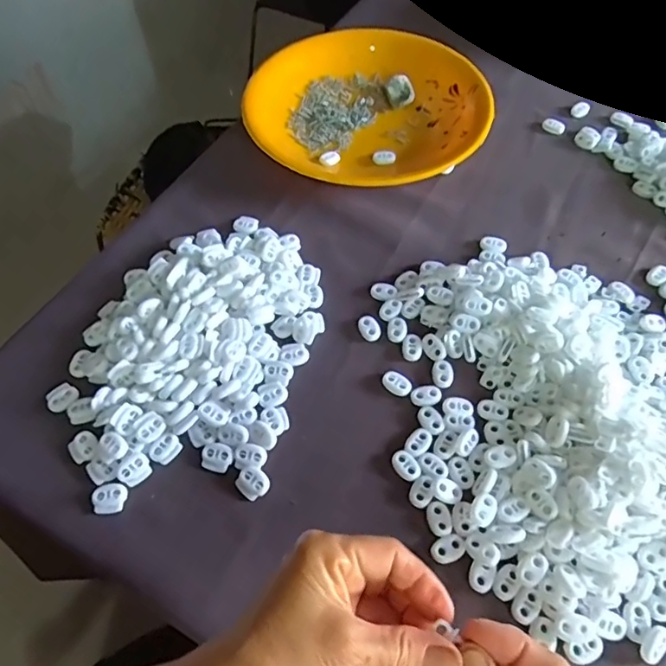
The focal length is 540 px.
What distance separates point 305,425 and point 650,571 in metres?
0.237

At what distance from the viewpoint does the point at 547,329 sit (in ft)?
1.342

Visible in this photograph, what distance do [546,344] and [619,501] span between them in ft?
0.389

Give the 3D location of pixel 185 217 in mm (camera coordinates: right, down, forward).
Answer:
(-137, -108, 505)

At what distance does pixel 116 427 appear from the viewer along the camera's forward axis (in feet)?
1.258

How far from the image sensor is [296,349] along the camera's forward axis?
0.427 meters

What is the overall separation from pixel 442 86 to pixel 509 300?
0.299 meters

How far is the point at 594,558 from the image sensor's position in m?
0.327

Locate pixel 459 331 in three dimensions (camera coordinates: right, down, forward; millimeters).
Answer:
(99, -1, 425)

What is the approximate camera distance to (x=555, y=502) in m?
0.350

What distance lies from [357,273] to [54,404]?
0.262m

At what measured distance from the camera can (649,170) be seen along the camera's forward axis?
1.724 ft

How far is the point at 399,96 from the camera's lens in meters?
0.585

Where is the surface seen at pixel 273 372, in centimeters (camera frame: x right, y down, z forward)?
(-4.5, 3.0, 41.4)

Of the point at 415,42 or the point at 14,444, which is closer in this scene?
the point at 14,444

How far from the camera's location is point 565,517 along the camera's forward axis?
0.347 m

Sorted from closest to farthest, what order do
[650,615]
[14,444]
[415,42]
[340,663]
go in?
[340,663], [650,615], [14,444], [415,42]

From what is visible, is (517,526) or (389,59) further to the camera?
(389,59)

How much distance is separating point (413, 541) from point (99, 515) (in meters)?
0.209

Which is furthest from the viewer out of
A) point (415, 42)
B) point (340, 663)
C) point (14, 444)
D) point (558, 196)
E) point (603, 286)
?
point (415, 42)

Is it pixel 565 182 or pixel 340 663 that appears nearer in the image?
pixel 340 663

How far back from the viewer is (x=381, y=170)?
537mm

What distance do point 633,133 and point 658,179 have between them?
7.3 centimetres
